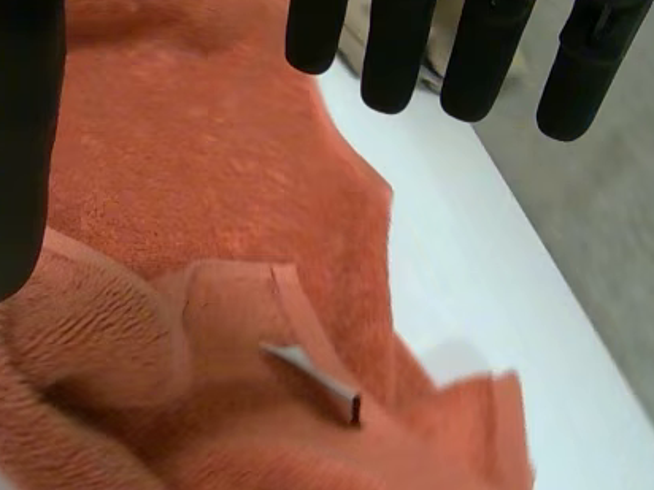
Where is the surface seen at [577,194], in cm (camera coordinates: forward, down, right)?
(66.8, -5.3, 26.2)

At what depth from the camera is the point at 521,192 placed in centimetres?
70.8

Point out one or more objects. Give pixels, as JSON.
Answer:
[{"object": "label", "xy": [313, 375]}]

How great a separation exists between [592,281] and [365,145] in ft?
1.003

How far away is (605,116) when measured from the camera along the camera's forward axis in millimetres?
652

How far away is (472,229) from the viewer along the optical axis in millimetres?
575

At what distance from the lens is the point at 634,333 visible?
24.66 inches

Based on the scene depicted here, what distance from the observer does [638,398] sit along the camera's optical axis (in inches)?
24.37

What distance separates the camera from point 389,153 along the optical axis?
21.17 inches

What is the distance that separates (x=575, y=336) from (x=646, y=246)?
0.117 m

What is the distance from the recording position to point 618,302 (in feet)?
2.092

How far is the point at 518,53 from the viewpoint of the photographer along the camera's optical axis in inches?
27.46

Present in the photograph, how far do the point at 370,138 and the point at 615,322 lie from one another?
0.325 metres

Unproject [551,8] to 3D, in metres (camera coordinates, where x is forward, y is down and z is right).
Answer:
(0.691, -0.256, 0.243)

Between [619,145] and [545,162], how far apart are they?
77 millimetres
